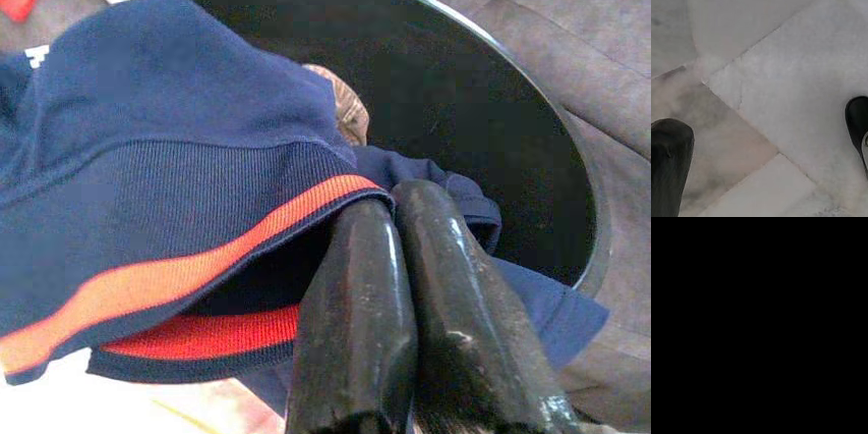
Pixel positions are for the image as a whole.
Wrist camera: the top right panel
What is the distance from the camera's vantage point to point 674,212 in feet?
0.28

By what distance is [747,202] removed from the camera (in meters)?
0.68

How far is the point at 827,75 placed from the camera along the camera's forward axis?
62.0 centimetres

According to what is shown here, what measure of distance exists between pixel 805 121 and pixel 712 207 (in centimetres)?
30.0

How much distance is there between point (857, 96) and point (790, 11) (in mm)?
222

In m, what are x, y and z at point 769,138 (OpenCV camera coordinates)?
(0.023, 0.066, 0.656)

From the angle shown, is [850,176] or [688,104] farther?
[688,104]

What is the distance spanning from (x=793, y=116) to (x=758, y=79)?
10.8 centimetres

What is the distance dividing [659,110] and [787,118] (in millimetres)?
301

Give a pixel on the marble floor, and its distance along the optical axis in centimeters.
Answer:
[775, 34], 63.3 centimeters

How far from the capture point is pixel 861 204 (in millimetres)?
628

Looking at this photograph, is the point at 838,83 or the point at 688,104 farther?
the point at 688,104

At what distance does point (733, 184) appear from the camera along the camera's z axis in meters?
0.69

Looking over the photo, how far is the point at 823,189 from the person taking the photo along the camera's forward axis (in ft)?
2.11

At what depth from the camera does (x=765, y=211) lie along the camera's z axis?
677mm

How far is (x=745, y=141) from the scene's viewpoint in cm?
67.0

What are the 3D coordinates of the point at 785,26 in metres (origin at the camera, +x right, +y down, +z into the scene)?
(0.054, -0.169, 0.627)
